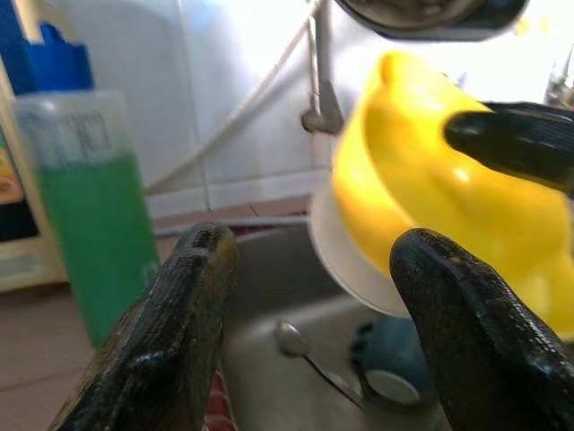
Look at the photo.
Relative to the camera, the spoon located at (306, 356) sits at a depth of 45.9 cm.
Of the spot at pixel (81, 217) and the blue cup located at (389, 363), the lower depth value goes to the spot at pixel (81, 217).
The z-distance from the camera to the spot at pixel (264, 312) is 47.5 cm.
